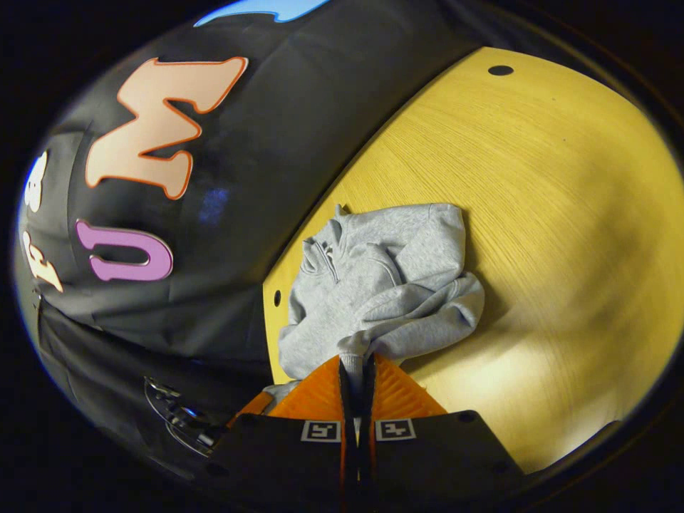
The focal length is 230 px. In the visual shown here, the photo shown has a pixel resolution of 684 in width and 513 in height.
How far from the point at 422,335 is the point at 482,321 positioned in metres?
0.10

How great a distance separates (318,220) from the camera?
0.56 meters

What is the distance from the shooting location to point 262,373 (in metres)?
0.93

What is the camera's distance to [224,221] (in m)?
0.50

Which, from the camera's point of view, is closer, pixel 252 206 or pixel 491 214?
pixel 491 214

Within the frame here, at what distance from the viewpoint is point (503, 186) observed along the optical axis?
214 millimetres

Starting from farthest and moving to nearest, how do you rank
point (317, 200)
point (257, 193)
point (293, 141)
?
point (317, 200), point (257, 193), point (293, 141)

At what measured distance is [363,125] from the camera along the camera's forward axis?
0.40 metres

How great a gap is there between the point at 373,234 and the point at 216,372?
1.00 meters

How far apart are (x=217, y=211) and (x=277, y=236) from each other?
183 mm

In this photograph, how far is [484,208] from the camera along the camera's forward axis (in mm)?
234

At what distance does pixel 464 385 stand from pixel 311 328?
239 mm

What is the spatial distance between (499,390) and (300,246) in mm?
555

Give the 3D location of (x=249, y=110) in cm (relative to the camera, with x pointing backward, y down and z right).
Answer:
(-31.4, -30.6, -17.8)

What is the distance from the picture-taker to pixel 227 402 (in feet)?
2.72

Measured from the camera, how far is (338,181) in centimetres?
52.3

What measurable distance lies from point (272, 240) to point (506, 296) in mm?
560

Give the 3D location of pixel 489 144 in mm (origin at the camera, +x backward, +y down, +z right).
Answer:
(-234, -182, 202)

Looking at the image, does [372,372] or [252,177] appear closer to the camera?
[372,372]

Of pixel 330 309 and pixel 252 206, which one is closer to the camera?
pixel 330 309

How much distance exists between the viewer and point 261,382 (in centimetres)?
92.8

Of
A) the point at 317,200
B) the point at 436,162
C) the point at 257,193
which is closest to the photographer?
the point at 436,162

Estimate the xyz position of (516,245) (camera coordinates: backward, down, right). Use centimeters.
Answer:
(-19.3, -1.5, 18.6)
